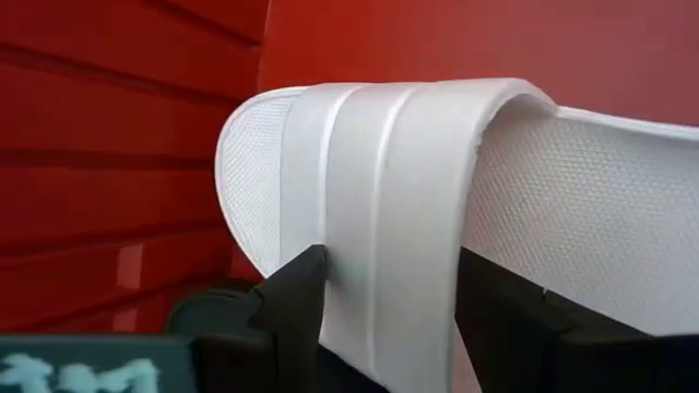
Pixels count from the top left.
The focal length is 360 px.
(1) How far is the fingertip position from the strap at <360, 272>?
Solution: 0.8 cm
